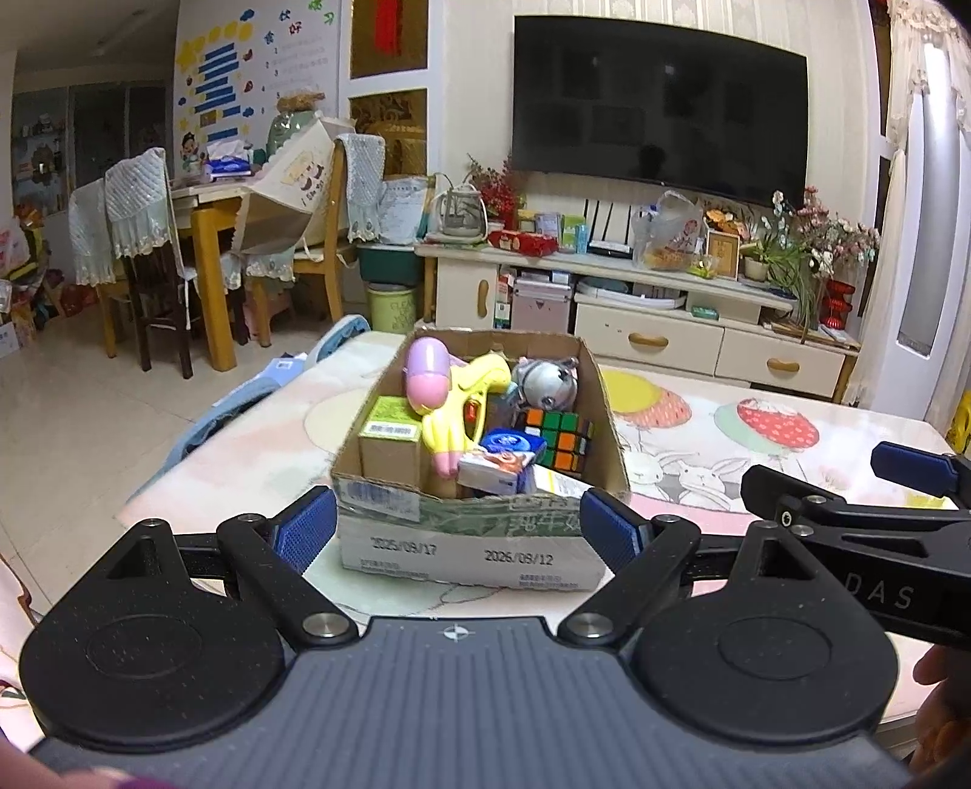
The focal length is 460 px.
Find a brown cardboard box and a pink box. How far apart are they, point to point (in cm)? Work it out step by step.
Brown cardboard box: at (392, 530), depth ≈ 28.7 cm
Pink box: at (541, 305), depth ≈ 140.4 cm
Gap in the image plane ≈ 45.8 cm
Depth gap = 140.4 − 28.7 = 111.7 cm
Straight-line distance = √(gap in the image plane² + depth gap²) = √(45.8² + 111.7²) = 120.7 cm
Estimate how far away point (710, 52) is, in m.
1.031
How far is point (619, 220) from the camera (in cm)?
145.0
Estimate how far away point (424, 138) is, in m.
1.564
